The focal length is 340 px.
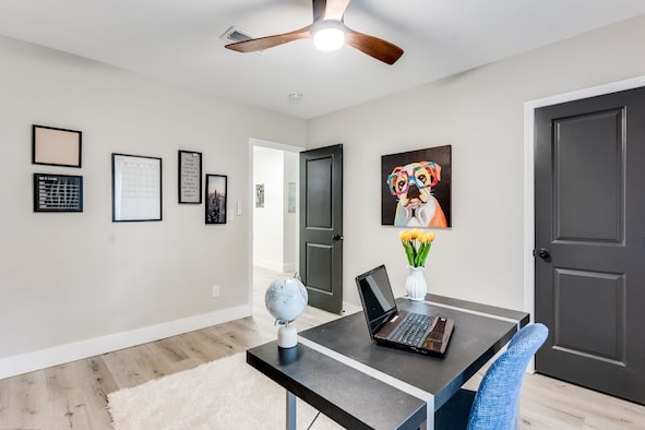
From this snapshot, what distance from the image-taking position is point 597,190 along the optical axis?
7.56 ft

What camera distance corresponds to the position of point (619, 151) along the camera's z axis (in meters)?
2.22

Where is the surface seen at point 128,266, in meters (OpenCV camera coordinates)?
(-1.78, 0.48, 3.07)

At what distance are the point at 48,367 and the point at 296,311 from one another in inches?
105

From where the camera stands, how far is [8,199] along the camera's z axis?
8.09ft

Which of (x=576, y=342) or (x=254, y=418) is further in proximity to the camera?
(x=576, y=342)

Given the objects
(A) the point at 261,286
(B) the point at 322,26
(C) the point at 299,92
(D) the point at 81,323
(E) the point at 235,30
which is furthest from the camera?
(A) the point at 261,286

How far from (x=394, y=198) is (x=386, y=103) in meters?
1.04

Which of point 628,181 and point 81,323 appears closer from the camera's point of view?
point 628,181

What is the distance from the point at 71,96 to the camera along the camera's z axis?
108 inches

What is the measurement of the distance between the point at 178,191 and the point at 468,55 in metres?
2.91

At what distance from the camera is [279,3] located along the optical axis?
2065 mm

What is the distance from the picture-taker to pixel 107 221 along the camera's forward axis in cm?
294

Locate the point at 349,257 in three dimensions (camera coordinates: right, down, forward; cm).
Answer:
(33, 51, 403)

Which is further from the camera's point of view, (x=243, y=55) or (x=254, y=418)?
(x=243, y=55)

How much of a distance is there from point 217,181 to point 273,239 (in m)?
3.37

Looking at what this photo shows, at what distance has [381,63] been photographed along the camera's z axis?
2862 millimetres

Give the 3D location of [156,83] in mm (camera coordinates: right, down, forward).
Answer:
(-1598, -1263, 3244)

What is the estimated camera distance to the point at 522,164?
8.75 feet

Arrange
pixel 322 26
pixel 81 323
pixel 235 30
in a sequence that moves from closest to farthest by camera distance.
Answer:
1. pixel 322 26
2. pixel 235 30
3. pixel 81 323

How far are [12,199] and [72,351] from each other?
1.29 m

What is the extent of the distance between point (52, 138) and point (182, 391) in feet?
7.18

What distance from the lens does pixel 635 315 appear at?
217 centimetres
